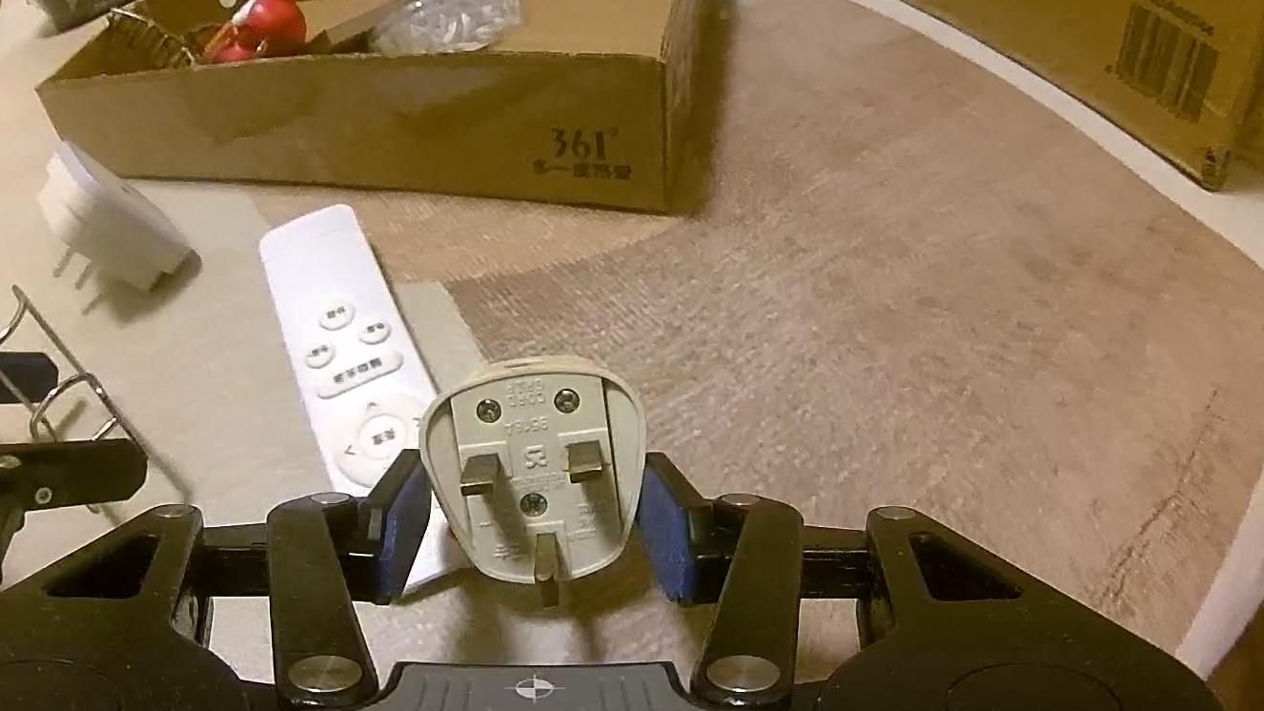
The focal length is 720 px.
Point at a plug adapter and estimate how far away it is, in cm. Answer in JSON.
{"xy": [533, 476], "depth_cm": 13.4}
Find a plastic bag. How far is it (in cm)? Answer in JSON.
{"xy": [452, 15], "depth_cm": 29.1}
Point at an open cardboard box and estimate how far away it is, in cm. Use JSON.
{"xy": [383, 123], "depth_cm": 26.5}
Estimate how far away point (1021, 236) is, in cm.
23.0
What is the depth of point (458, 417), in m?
0.136
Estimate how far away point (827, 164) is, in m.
0.273
